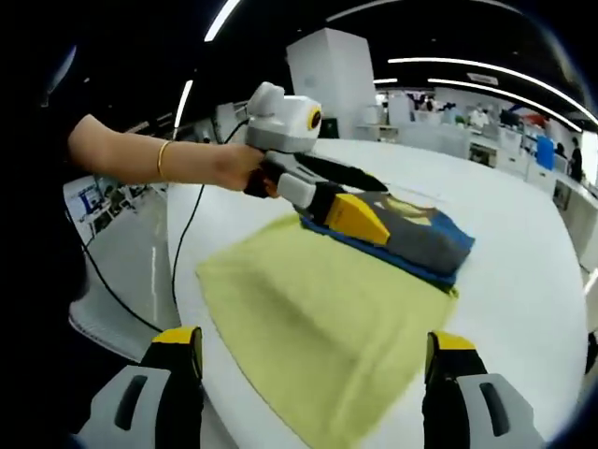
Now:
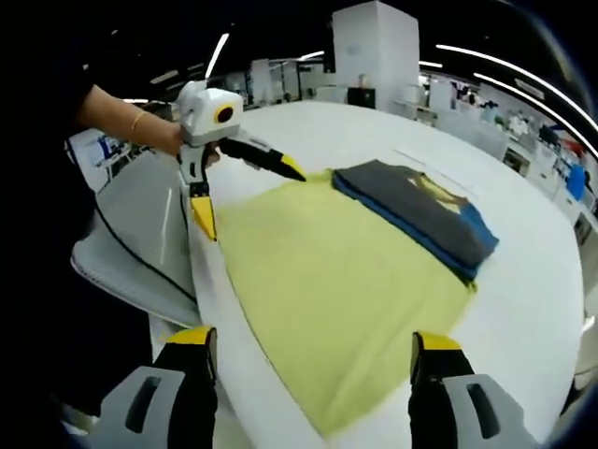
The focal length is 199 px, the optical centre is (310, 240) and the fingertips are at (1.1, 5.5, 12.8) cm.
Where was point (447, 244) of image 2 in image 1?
[420, 258]
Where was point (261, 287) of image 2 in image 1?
[245, 332]
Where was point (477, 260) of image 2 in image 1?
[455, 265]
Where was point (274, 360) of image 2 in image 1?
[269, 399]
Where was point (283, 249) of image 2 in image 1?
[262, 294]
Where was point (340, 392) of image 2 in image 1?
[338, 412]
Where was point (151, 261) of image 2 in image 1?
[146, 317]
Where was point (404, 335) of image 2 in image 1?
[392, 353]
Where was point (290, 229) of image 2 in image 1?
[266, 273]
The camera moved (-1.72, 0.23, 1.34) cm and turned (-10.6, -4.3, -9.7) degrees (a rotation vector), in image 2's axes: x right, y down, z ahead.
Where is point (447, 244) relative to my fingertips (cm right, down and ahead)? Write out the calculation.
In image 1: (420, 258)
Lens distortion: too large to triangulate
Depth: about 23.4 cm
Right of the camera: about 19.4 cm
Down from the camera: about 0.5 cm
From the fingertips = (right, down, depth) - fingertips = (19.4, 0.5, 23.4) - (1.1, 5.5, 12.8) = (18.3, -5.0, 10.6) cm
Between the fingers? no
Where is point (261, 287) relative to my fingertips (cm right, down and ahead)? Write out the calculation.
In image 1: (245, 332)
Lens distortion: too large to triangulate
Depth: about 21.9 cm
Right of the camera: about -5.6 cm
Down from the camera: about 5.4 cm
From the fingertips = (right, down, depth) - fingertips = (-5.6, 5.4, 21.9) - (1.1, 5.5, 12.8) = (-6.7, -0.1, 9.1) cm
Between the fingers? no
